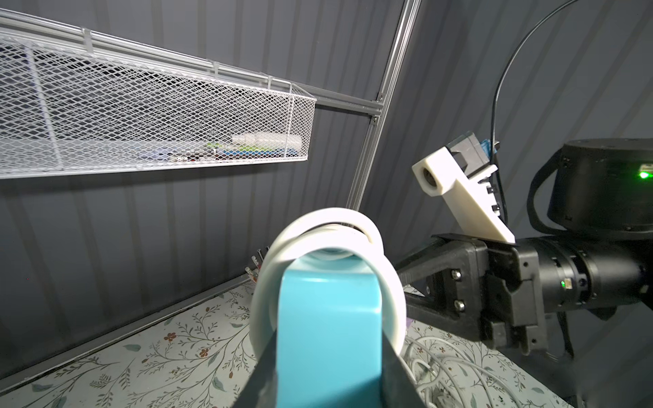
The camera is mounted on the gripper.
[request] What distance separates point (585, 196) from the camera?
A. 6.4 inches
B. 3.1 inches
[reply] A
[request] Point (374, 172) or the strip at (328, 317): which one is nearer the camera?
A. the strip at (328, 317)
B. point (374, 172)
[reply] A
[request] Measure point (164, 158) to the strip at (328, 317), straight line.
A. 20.9 inches
B. 12.1 inches
C. 36.1 inches
[reply] B
[request] Guess how far point (164, 158) is from the lens.
A. 18.6 inches
B. 11.2 inches
C. 6.8 inches
[reply] B
[request] What is the Euclidean distance between point (585, 196) and point (79, 177)?
A. 61.6 inches
B. 22.1 inches
C. 36.9 inches
D. 13.2 inches
[reply] B
